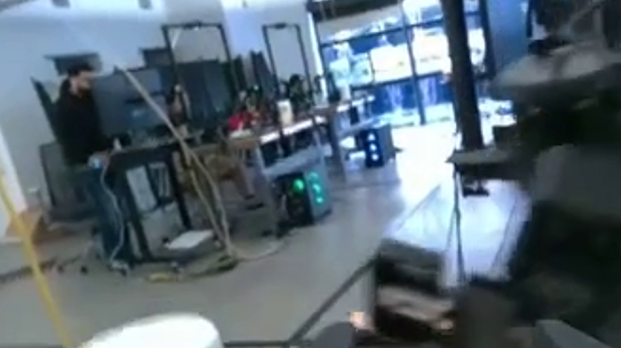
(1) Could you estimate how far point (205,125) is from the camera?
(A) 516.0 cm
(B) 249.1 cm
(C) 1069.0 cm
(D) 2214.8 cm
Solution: (A)
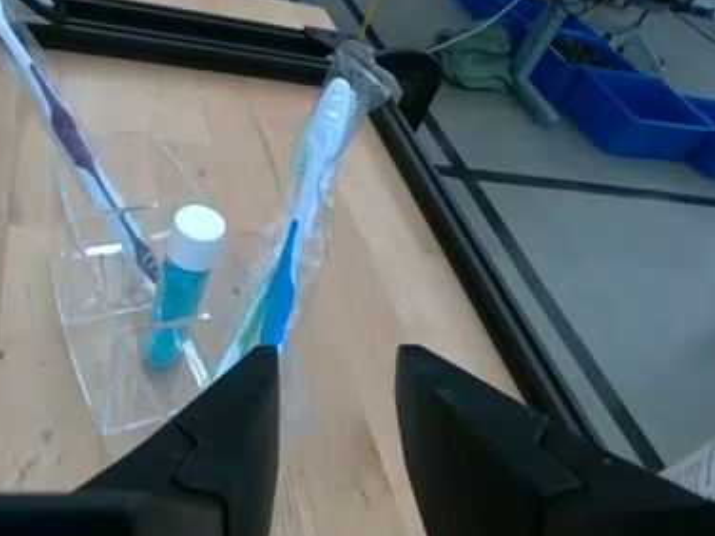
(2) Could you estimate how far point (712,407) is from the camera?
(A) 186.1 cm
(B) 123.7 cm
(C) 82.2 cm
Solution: (A)
